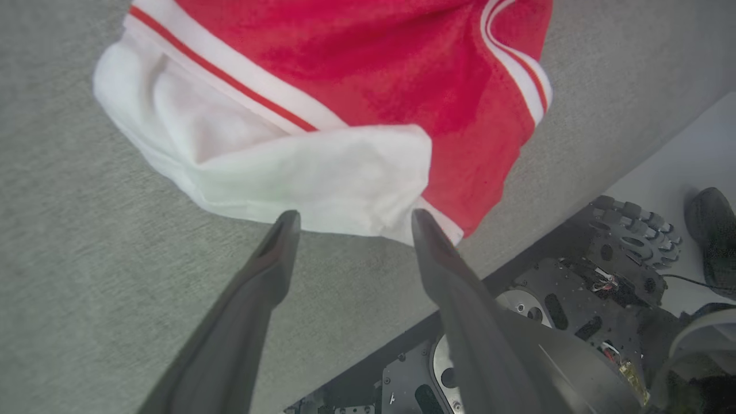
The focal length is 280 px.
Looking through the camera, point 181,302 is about 0.122 m away.
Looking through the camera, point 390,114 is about 0.142 m away.
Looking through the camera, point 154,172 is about 0.119 m away.
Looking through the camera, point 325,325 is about 0.154 m away.
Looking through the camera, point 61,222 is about 0.110 m away.
